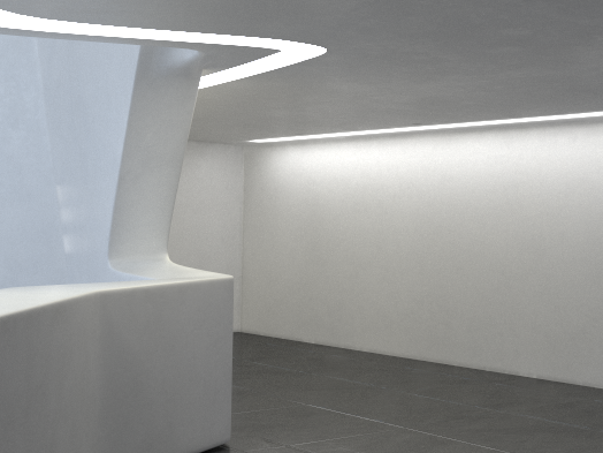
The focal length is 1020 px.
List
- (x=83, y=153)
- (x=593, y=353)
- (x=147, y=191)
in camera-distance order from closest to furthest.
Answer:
(x=147, y=191), (x=83, y=153), (x=593, y=353)

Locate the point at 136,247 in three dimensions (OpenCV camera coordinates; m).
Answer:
(-1.97, 0.25, 12.10)

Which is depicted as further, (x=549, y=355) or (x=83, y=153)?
(x=549, y=355)

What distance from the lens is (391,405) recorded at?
1294 centimetres

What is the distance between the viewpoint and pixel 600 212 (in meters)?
14.9

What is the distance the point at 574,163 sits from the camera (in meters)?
15.2

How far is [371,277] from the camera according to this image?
18.3 m

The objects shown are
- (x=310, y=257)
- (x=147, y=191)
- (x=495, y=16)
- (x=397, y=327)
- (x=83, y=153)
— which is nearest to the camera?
(x=495, y=16)

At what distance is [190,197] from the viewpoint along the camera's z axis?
20.2m

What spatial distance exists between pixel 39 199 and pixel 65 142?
1.18 metres

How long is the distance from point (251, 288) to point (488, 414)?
9007mm

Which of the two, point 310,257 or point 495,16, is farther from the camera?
point 310,257

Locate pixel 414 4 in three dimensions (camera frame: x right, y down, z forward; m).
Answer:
(0.83, -1.62, 7.54)

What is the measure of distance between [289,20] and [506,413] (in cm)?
653

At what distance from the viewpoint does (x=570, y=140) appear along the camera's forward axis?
15.3 meters

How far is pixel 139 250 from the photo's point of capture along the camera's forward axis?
12.1 metres

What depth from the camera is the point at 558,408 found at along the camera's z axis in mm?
13039

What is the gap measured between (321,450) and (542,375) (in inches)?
248

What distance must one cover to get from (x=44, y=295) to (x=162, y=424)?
2160mm

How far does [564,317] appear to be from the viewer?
1528cm

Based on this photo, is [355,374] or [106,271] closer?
[106,271]

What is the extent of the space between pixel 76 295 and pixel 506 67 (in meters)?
4.98

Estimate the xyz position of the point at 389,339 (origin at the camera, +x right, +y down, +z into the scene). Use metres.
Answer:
(1.53, 1.97, 17.90)
